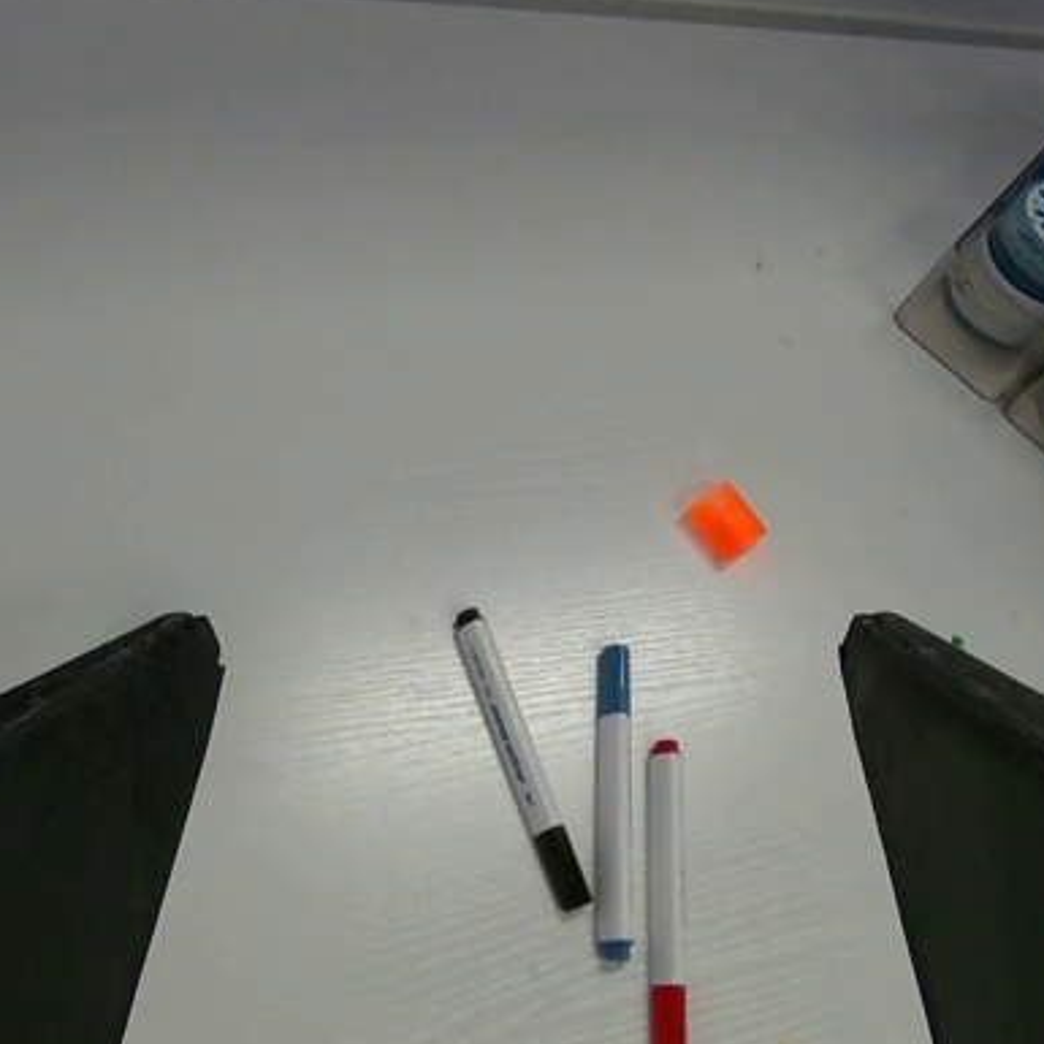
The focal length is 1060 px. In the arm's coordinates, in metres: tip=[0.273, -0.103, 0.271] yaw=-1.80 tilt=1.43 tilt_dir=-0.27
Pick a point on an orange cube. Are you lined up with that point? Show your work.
Orange cube: pixel (725, 522)
Where the gripper would land if lowered vertically: (338, 936)
Error right in the picture ≈ 0.153 m
Error up in the picture ≈ 0.181 m
Picture right, in the arm's axes = (cos(yaw), sin(yaw)) = (cos(-1.80), sin(-1.80)) = (-0.227, -0.974)
Picture up, in the arm's axes = (-sin(yaw), cos(yaw)) = (0.974, -0.227)
Move = error right * picture right + error up * picture up = 0.153 * (-0.227, -0.974) + 0.181 * (0.974, -0.227) = (0.142, -0.190) m
Goal = tip + move = (0.273, -0.103) + (0.142, -0.190) = (0.415, -0.293) m
Distance to move = sqrt(0.142^2 + (-0.190)^2) = 0.237 m
Lined up (within 0.02 m)? 0.237 >= 0.02, so no
